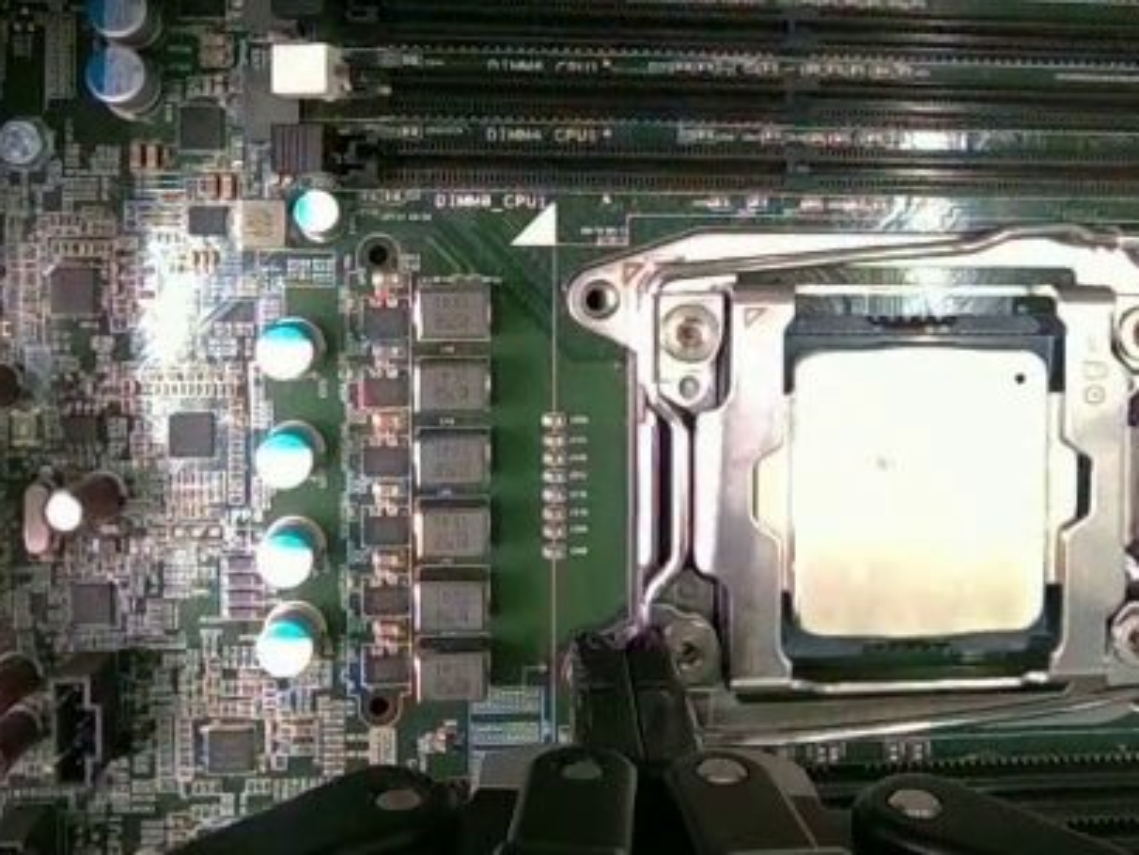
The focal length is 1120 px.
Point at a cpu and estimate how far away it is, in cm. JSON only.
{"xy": [923, 492], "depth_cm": 16.5}
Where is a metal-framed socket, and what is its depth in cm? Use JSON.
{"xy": [672, 461], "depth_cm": 16.5}
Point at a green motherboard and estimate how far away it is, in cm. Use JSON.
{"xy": [173, 351], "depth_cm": 16.3}
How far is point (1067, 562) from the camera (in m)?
0.168
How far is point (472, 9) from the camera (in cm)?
16.4
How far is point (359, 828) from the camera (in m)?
0.098
